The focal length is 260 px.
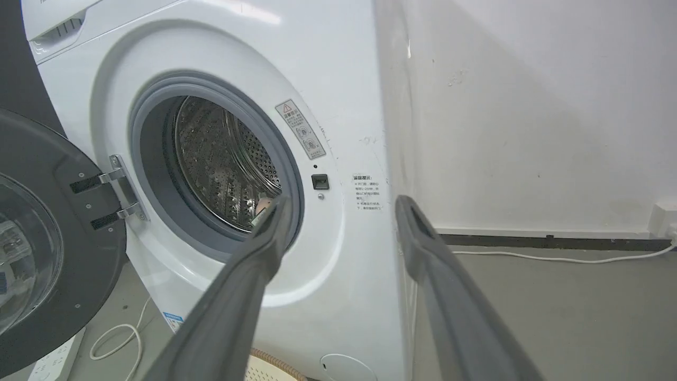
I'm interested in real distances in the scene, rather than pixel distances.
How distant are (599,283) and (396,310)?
662mm

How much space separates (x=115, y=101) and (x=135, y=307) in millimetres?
810

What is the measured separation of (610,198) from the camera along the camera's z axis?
2.241 feet

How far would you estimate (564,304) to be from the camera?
0.622 meters

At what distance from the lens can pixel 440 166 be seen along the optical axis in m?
0.802

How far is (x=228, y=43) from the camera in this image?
30.9 cm

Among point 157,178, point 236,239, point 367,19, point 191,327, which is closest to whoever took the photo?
point 191,327

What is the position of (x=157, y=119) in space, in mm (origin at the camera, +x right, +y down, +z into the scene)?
(-312, -121, 446)

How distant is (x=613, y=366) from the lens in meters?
0.477

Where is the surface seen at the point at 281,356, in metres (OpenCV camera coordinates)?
(-0.119, 0.360, 0.548)

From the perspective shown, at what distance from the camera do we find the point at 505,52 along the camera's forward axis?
2.069 ft

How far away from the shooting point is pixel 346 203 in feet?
1.083

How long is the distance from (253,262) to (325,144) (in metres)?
0.262

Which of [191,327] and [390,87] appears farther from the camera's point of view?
[390,87]

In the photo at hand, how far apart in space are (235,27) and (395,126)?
0.210m

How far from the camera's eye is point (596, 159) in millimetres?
660

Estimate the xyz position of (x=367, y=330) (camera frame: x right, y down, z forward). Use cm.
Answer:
(5.0, 23.1, 42.0)

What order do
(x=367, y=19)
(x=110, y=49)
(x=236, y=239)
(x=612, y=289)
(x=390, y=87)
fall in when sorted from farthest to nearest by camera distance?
(x=612, y=289), (x=236, y=239), (x=110, y=49), (x=390, y=87), (x=367, y=19)

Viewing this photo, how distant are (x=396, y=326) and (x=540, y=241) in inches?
25.99

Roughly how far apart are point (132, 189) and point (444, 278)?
0.601m

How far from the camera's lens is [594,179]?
2.225 feet

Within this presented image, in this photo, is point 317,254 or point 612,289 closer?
point 317,254

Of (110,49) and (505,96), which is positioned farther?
(505,96)
